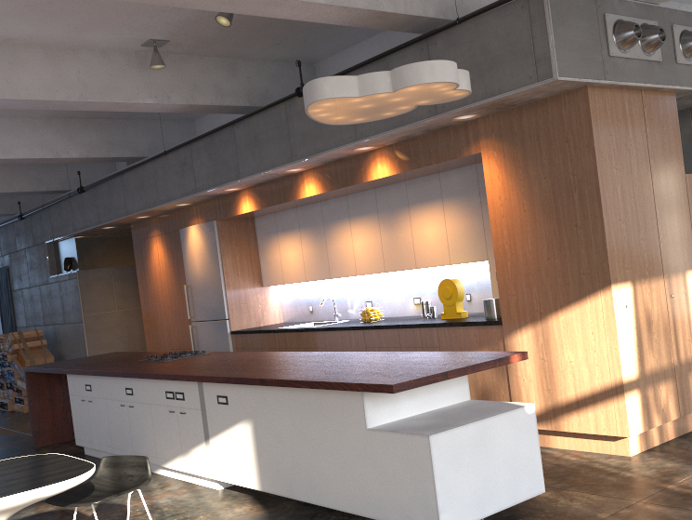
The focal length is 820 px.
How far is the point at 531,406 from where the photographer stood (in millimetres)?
4993

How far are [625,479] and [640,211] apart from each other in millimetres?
2018

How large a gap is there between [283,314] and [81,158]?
10.8ft

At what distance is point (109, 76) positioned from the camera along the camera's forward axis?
7.83 meters

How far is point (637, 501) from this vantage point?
4.93 m

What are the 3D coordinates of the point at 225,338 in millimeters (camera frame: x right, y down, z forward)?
(-1513, 979, 10305)

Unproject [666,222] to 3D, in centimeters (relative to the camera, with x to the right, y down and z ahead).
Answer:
(251, -29, 642)

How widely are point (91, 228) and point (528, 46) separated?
828cm

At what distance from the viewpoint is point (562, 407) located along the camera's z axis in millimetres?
6338

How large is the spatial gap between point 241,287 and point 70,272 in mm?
4063

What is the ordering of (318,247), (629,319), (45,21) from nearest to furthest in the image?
(629,319)
(45,21)
(318,247)

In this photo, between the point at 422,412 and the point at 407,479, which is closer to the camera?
the point at 407,479

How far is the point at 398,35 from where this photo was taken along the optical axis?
8.23m

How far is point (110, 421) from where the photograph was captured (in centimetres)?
804

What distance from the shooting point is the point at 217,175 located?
919 centimetres

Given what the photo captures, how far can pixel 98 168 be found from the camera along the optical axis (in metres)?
13.7

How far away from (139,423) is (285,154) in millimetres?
2903

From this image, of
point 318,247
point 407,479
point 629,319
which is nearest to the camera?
point 407,479

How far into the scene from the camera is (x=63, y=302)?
44.2ft

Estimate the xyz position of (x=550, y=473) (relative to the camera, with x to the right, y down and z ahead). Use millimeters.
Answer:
(1457, 1515, 5807)

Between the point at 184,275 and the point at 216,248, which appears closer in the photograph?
the point at 216,248

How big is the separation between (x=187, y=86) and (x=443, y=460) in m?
5.23

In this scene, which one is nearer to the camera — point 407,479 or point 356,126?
point 407,479
